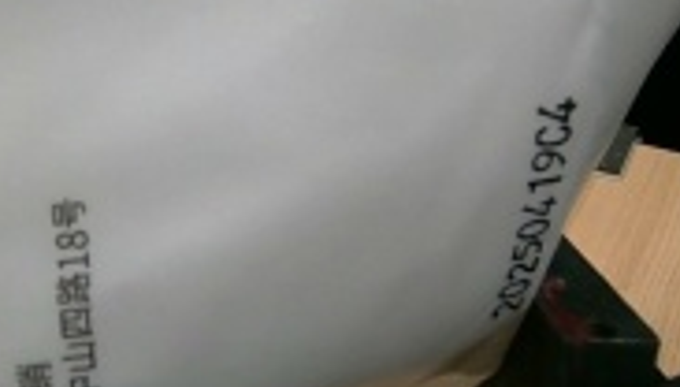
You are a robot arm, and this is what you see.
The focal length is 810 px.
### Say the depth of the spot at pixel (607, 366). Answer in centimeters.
roughly 7.1 cm

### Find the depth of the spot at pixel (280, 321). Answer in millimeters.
roughly 59 mm

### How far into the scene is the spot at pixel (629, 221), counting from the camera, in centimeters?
roughly 32.2 cm

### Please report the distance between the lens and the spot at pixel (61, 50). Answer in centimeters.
roughly 5.7 cm

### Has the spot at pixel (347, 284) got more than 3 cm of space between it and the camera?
yes

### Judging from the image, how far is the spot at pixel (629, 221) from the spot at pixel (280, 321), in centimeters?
roughly 28.7 cm

